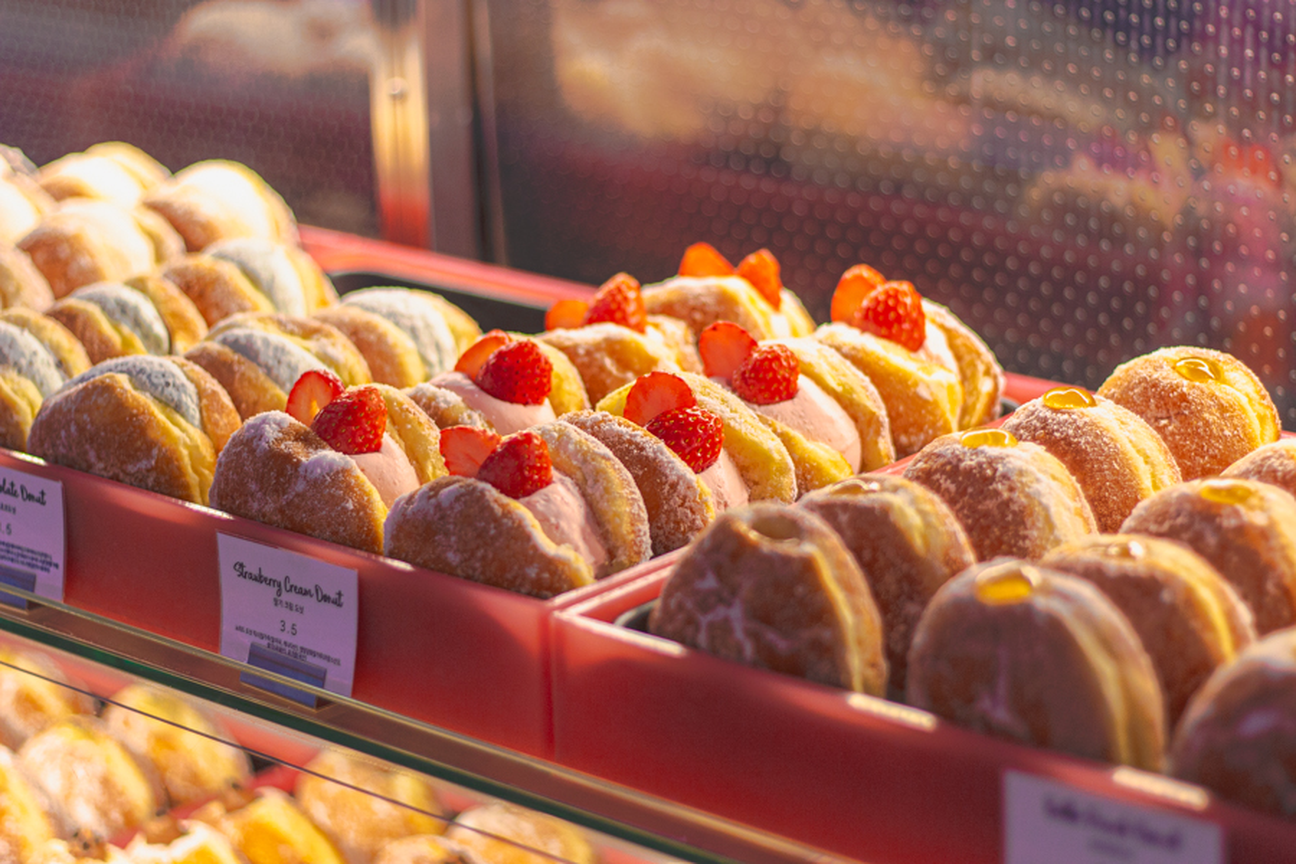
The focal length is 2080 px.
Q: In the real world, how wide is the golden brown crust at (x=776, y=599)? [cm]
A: 7.8
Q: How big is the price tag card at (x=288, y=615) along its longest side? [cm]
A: 7.8
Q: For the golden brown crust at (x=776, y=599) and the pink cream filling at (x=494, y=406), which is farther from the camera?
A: pink cream filling
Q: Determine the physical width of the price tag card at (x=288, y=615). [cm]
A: 5.4
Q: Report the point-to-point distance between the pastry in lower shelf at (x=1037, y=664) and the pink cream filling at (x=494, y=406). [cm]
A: 34.5
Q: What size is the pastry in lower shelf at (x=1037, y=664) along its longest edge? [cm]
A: 8.7
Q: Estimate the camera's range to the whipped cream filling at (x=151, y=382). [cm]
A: 96.7
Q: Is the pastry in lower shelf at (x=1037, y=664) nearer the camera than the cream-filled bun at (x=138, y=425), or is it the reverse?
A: pastry in lower shelf
